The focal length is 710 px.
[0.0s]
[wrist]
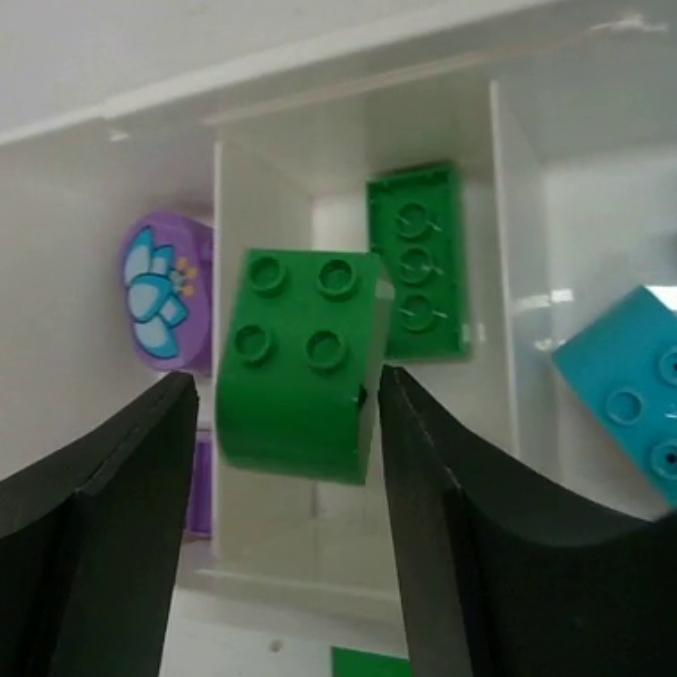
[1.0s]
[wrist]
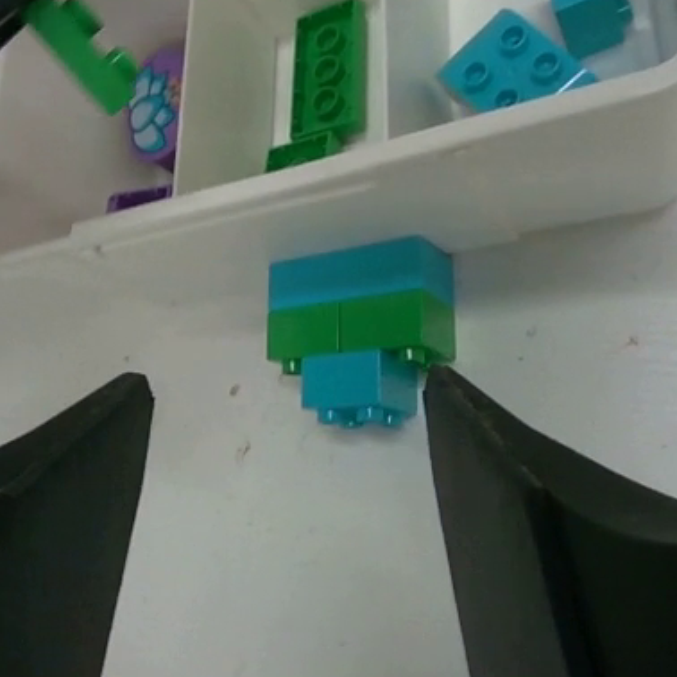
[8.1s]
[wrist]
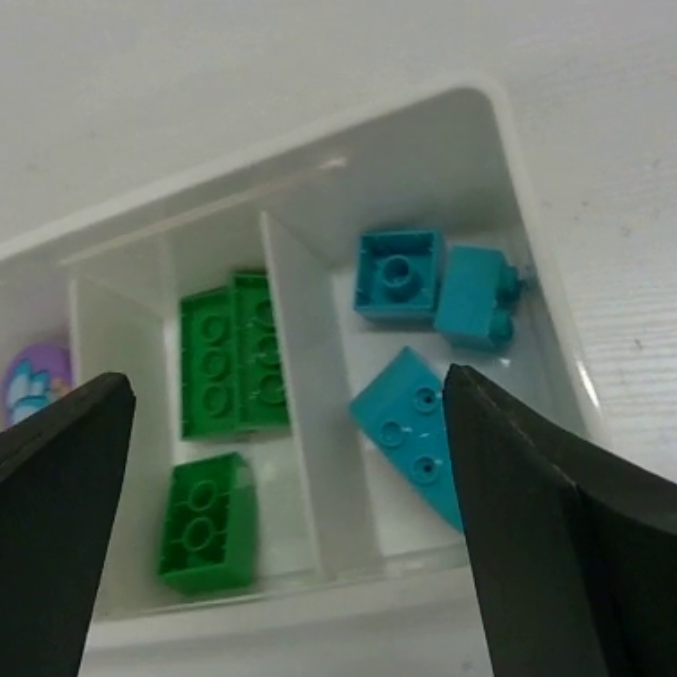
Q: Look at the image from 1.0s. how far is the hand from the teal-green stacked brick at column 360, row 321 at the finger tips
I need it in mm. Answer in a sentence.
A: The gap between the jaw tips and the teal-green stacked brick at column 360, row 321 is about 102 millimetres.
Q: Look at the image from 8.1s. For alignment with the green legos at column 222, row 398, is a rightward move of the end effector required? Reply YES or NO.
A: NO.
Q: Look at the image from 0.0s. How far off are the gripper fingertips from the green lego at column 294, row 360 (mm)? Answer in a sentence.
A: The green lego at column 294, row 360 sits 6 millimetres from the gripper's fingertips.
